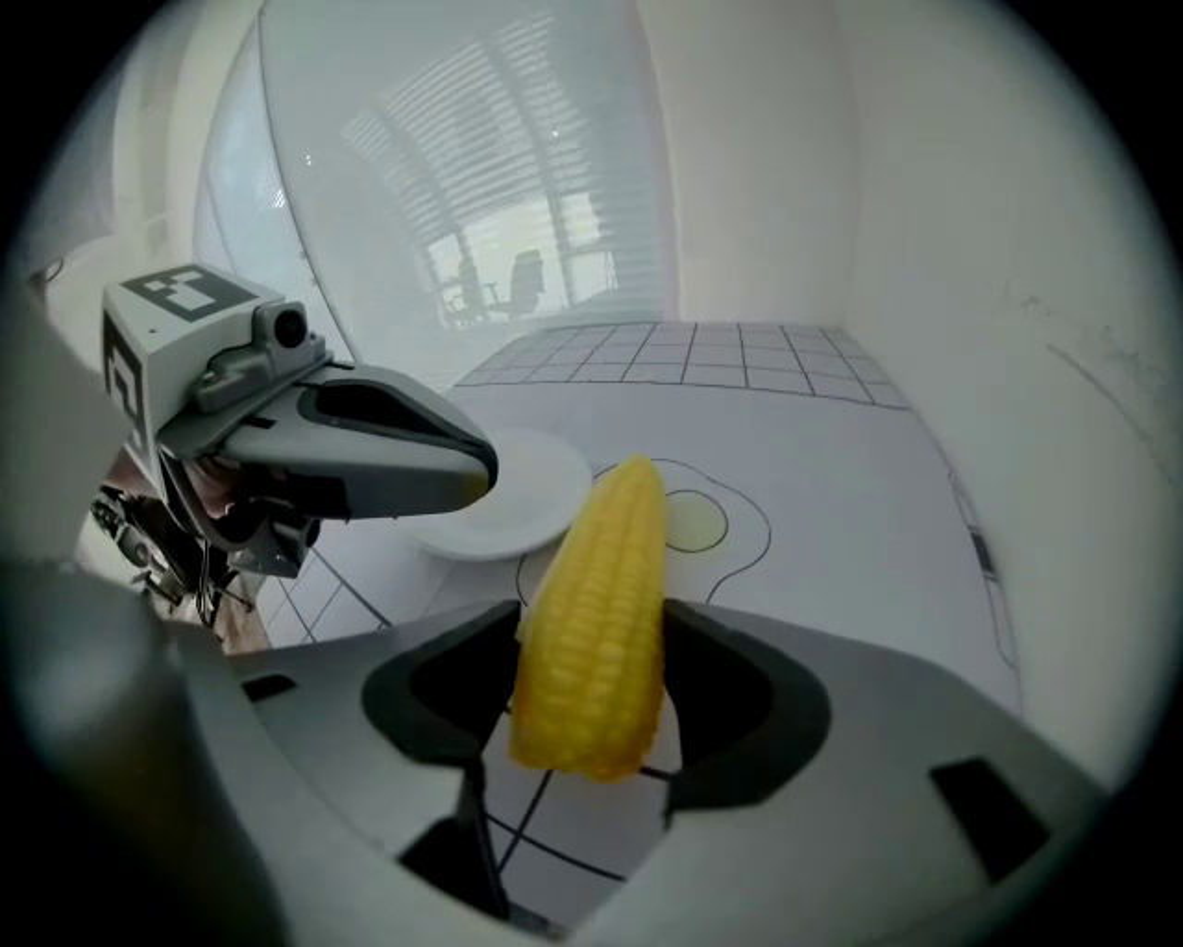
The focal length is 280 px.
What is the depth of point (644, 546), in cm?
10.4
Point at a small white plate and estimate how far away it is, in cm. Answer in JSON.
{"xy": [544, 478], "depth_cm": 20.4}
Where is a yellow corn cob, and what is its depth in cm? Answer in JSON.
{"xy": [588, 666], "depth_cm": 6.7}
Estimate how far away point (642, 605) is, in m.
0.087
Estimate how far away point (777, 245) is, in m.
0.290
